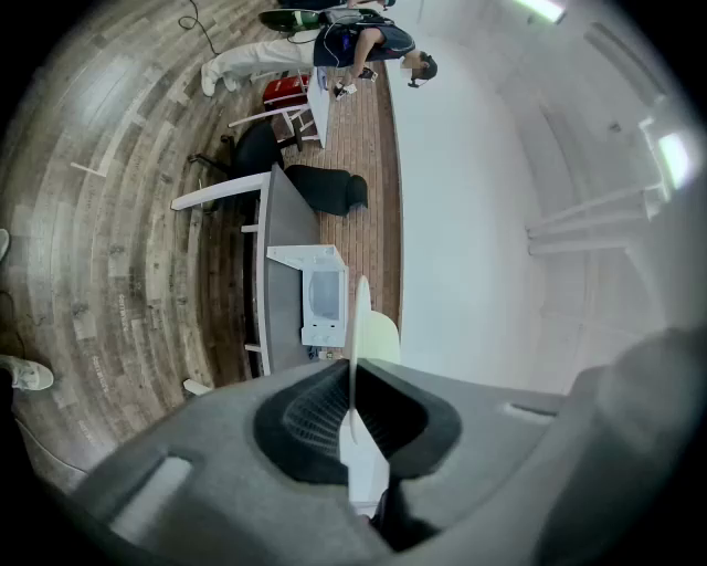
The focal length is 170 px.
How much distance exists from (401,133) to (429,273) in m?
1.30

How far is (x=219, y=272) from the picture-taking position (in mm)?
1136

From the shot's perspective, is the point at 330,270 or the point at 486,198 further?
the point at 486,198

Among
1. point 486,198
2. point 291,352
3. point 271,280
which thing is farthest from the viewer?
point 486,198

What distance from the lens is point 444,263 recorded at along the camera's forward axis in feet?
4.08

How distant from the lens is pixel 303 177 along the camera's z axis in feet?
3.86

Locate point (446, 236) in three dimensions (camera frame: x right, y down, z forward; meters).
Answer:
(0.757, -0.371, 1.230)

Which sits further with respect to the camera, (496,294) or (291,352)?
(496,294)

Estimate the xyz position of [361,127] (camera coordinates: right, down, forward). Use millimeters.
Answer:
(81, -1563, 1334)

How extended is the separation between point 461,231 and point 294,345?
1.49m

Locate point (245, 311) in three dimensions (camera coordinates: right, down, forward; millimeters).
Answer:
(-1052, 289, 1448)

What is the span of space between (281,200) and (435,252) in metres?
1.14

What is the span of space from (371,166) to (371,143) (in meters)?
0.28

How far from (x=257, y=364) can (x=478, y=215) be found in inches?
99.26

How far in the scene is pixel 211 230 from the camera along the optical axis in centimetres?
102.6

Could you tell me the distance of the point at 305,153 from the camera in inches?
53.72

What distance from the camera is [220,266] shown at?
1.15 metres

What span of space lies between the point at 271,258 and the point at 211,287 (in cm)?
93.2

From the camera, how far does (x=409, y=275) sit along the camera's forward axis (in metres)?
1.26

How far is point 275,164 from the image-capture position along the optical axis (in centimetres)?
58.1

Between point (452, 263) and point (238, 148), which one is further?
point (452, 263)

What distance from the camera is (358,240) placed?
1.39 metres

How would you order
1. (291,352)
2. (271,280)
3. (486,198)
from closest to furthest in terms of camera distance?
(271,280), (291,352), (486,198)
